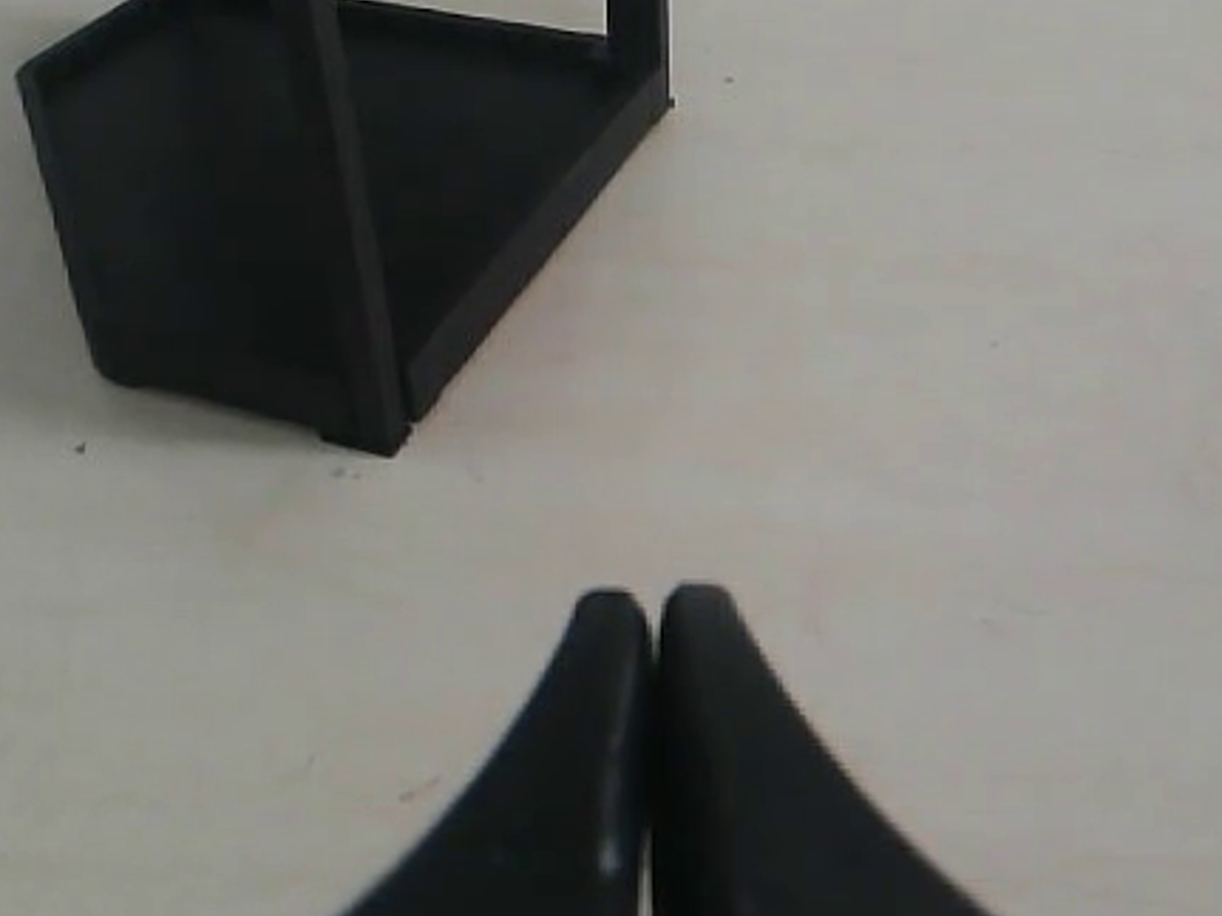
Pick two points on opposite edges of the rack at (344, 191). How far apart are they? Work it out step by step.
Actual size ~ 25.3 cm
Edge pixels: (21, 73), (667, 73)
Size in the image = 667 - 21 = 646 px
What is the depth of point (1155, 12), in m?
0.626
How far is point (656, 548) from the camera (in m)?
0.367
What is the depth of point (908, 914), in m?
0.071
